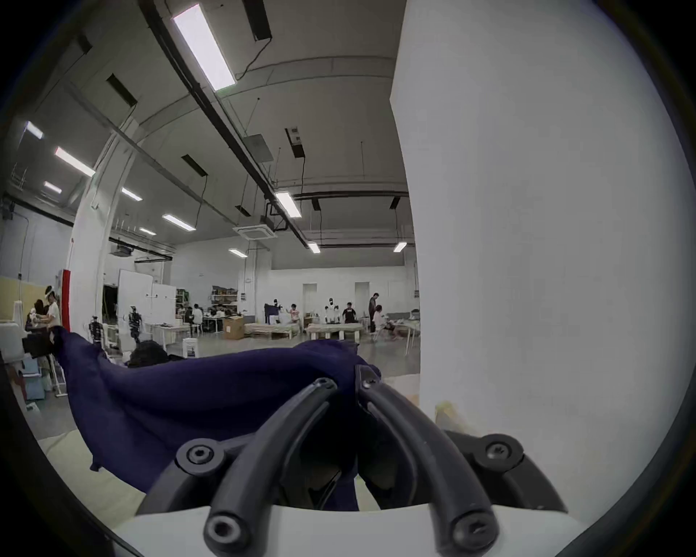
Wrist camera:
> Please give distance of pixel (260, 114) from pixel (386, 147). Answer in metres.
3.34
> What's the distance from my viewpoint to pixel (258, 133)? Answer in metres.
3.99
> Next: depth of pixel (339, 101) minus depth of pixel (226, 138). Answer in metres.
1.10
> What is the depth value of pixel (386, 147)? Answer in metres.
4.81
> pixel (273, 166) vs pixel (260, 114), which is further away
pixel (273, 166)
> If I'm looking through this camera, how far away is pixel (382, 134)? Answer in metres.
4.40
